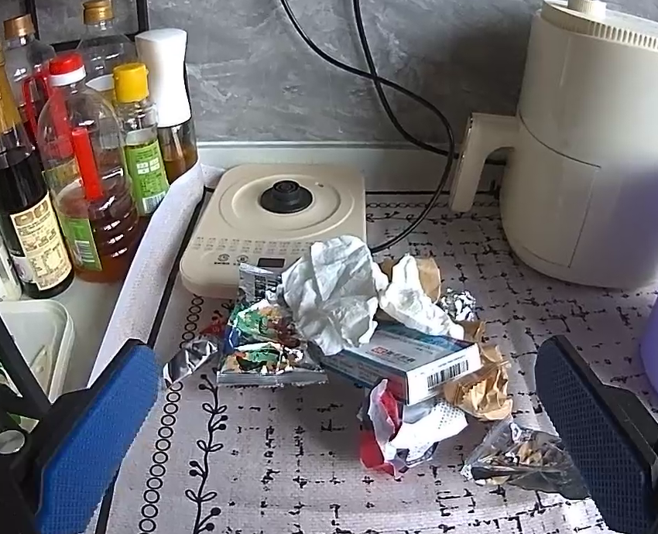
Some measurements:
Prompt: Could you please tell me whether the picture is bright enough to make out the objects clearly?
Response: Yes, it's well lit.

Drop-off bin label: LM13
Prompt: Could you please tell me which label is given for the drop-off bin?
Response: The drop-off bin label is LM13.

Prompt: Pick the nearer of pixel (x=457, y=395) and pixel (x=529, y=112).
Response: pixel (x=457, y=395)

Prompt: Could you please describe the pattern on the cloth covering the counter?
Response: The light cloth has dark broken lines, with a leafy vine and a row of small circles along one side.

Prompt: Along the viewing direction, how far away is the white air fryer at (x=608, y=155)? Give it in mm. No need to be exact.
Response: 344

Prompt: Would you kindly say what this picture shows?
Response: A pile of crumpled tissues, wrappers and a small box sits on a patterned cloth between two blue-padded gripper fingers, with a cream hotplate, a pale air fryer and several bottles around it.

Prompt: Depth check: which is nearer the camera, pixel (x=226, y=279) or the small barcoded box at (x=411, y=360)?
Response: small barcoded box at (x=411, y=360)

